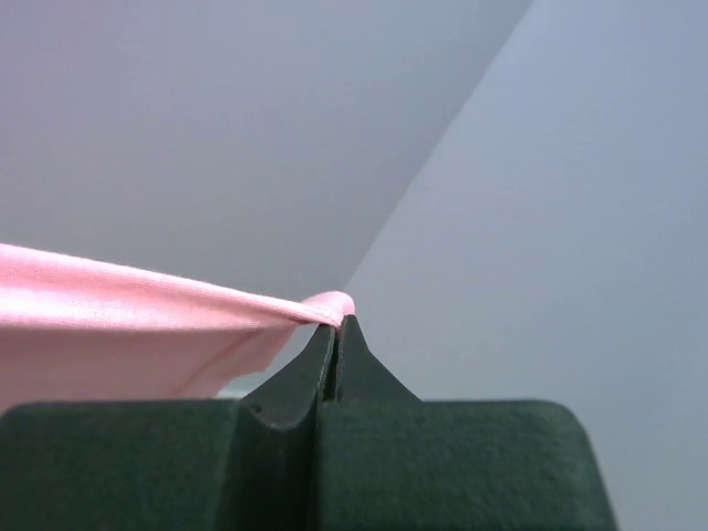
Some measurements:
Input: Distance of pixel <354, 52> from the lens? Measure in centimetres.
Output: 46.3cm.
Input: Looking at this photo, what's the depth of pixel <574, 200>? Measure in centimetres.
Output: 44.0cm.
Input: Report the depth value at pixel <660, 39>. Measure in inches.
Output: 16.1in.
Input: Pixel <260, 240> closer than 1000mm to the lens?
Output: Yes.
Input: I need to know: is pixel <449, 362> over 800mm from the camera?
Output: No.
